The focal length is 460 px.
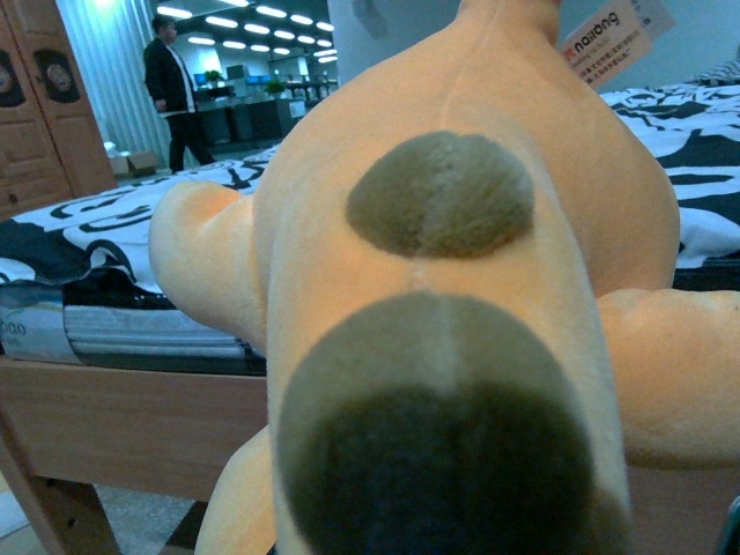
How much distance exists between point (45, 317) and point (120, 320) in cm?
8.8

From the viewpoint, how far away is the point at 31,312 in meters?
0.44

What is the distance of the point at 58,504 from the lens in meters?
0.56

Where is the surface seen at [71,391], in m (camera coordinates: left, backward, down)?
(0.305, -0.464, 0.110)

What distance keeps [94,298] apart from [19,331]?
105mm

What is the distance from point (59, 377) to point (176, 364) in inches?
5.69

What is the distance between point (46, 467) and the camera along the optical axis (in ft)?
1.71

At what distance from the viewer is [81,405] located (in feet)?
1.54

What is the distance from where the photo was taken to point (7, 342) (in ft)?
1.53

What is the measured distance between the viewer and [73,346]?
1.448 ft

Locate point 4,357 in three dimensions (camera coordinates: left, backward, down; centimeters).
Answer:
(39.1, -48.7, 8.0)

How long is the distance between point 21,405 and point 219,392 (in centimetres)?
25.1

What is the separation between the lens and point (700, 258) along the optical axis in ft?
0.99

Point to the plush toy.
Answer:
(463, 301)

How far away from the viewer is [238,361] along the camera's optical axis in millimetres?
398
